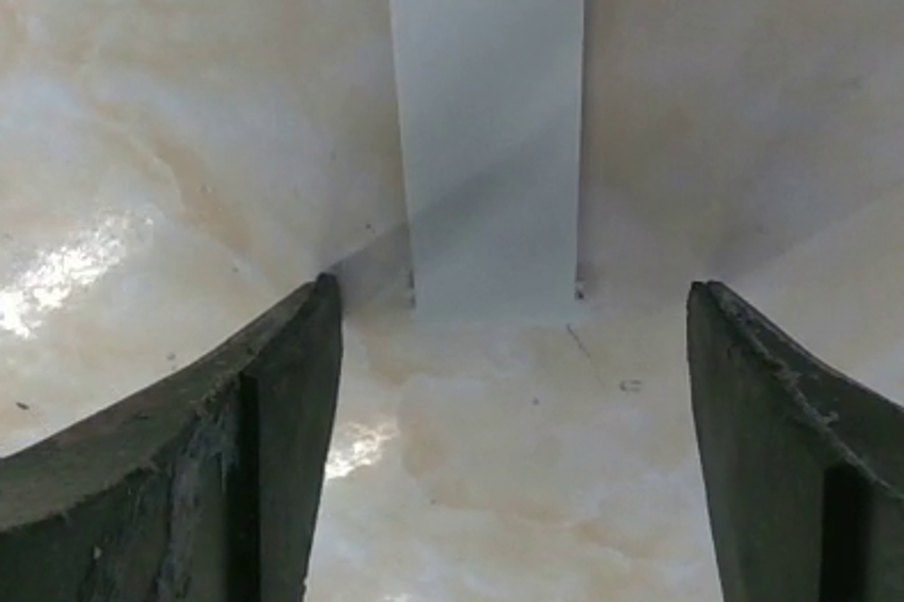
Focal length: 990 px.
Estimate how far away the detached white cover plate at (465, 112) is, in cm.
13.1
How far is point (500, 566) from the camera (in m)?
0.191
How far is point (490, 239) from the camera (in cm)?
14.6
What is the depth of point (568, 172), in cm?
14.1
